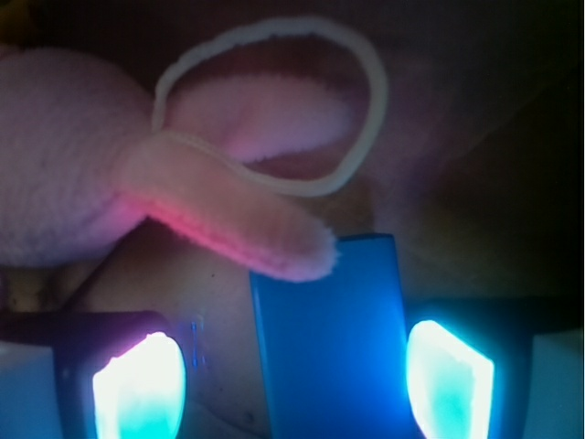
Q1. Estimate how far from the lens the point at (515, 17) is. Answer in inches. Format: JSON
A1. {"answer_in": 3.9}

